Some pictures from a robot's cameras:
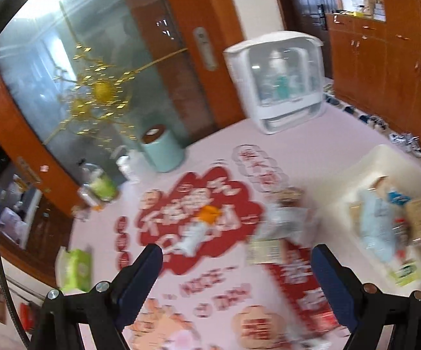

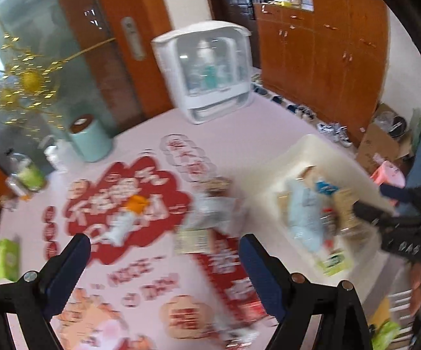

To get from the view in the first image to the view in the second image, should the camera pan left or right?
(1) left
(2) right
2
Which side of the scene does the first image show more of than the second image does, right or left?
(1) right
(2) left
2
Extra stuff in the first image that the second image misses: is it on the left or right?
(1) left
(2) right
1
